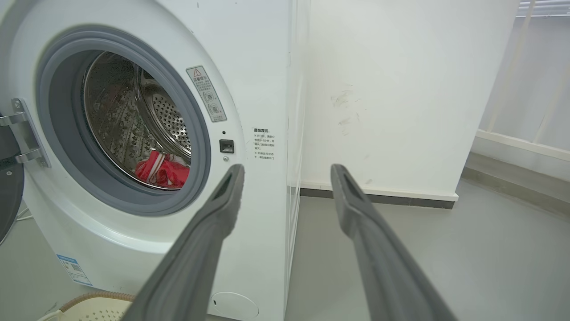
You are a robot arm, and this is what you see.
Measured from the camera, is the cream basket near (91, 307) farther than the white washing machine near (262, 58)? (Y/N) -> Y
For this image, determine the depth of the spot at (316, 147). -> It's roughly 94.6 centimetres from the lens.
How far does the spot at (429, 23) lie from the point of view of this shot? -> It's about 69.1 centimetres away.
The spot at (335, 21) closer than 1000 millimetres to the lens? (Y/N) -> Y
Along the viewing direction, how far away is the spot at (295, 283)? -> I'd say 64.4 centimetres.
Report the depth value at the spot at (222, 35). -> Close to 26.3 centimetres.
